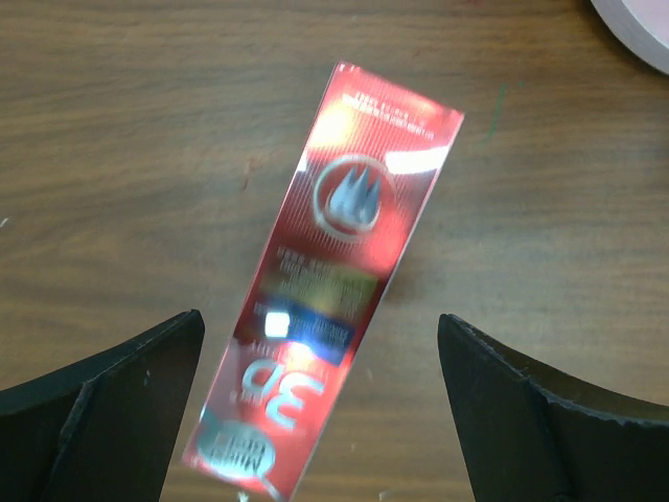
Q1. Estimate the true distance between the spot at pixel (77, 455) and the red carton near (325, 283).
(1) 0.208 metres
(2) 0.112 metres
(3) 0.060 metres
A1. (2)

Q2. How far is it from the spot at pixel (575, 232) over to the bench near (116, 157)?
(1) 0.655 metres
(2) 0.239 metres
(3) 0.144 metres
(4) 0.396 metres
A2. (2)

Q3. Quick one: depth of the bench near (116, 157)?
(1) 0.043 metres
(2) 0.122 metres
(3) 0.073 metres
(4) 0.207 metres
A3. (4)

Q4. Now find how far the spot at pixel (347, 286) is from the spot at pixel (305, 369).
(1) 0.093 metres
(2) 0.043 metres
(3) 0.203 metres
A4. (2)

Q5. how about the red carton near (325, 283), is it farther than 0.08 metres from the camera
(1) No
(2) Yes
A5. (2)

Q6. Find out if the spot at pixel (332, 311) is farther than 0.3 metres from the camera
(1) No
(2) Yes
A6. (1)

